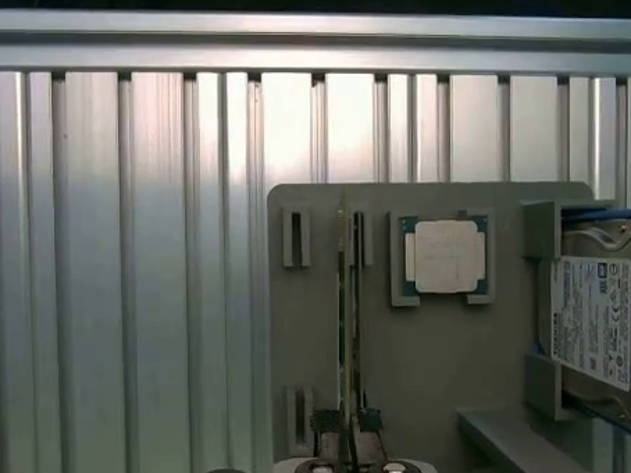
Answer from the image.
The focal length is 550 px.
[request] What's the camera's distance to the spot at [412, 379] (centimetres)? Digits only.
[reply] 33.9
[request] Can the camera see the square silver processor chip right now?
[reply] yes
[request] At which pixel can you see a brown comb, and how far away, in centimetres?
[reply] not in view
[request] Camera distance of the holder located at [425, 384] (centimetres)? Digits only.
[reply] 34.0
[request] Quick sanity check: the spot at [189, 401] more than 20 cm out from the camera?
[reply] yes
